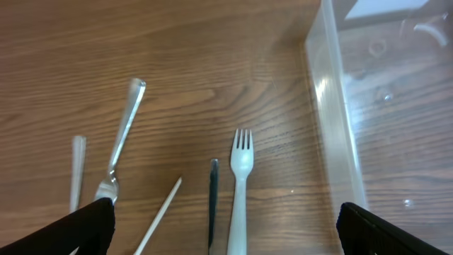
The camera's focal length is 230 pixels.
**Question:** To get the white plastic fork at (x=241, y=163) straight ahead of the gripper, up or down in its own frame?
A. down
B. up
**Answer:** A

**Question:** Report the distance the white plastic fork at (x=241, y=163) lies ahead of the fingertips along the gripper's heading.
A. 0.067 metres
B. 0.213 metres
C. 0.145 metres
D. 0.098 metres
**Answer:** C

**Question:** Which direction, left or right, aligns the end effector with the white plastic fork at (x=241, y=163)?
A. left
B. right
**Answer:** B

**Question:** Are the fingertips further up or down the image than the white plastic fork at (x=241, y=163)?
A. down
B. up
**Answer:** A

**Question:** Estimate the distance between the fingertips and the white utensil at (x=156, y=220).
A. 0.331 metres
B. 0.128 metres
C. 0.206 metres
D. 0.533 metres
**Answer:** C

